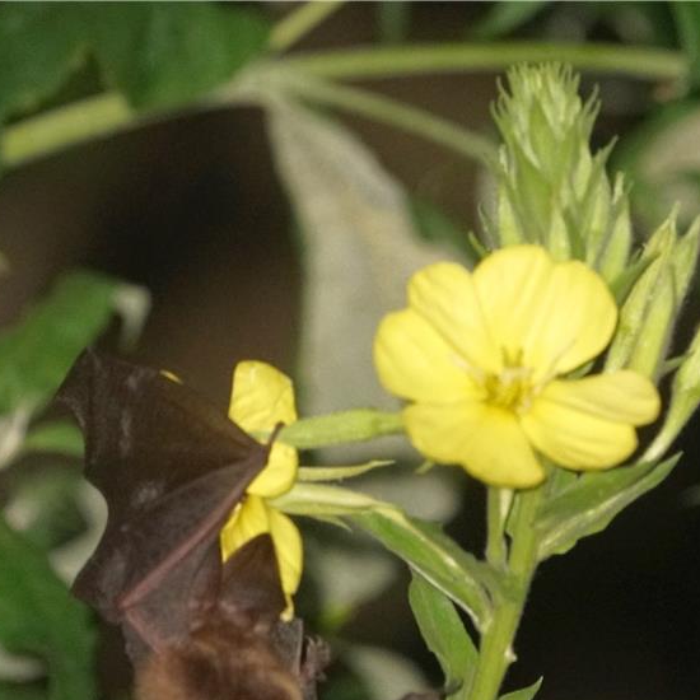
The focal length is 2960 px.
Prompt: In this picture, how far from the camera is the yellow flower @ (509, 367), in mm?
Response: approximately 631 mm

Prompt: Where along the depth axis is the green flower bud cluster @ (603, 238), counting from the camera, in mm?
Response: approximately 654 mm

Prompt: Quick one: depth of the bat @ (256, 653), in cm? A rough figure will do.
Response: approximately 63 cm

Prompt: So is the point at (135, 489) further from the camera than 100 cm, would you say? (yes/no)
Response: no

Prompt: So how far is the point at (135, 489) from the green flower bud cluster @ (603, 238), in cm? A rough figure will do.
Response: approximately 12 cm

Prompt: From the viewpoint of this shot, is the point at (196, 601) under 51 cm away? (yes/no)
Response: no

